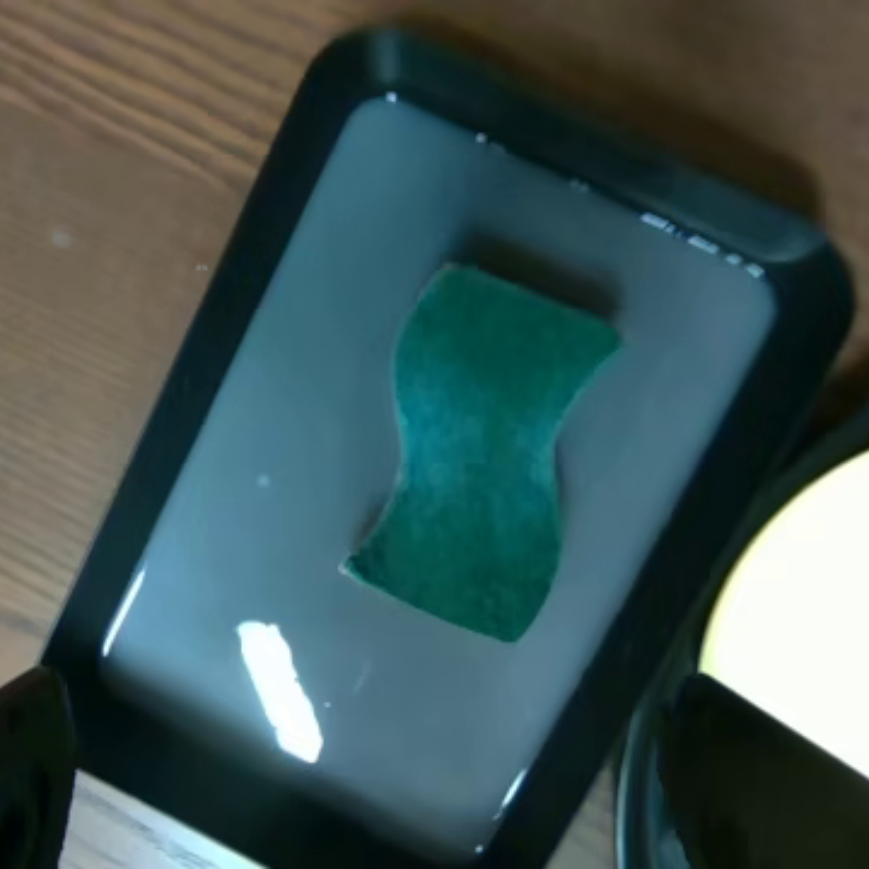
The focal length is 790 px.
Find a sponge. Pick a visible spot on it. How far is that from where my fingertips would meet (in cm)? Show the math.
Where the fingertips would meet: at (359, 712), depth ~ 9.5 cm
Sponge: at (503, 351), depth ~ 25.5 cm
Ahead = object depth - fingertip depth = 25.5 - 9.5 = 16.0 cm
Right of the fingertips ~ 4.5 cm
Down from the fingertips ~ -6.1 cm
Total distance = sqrt(ahead**2 + right**2 + down**2) = sqrt(16.0**2 + 4.5**2 + (-6.1)**2) = 17.7 cm
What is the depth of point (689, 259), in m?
0.275
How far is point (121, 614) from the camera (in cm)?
30.6
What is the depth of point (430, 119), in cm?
27.9
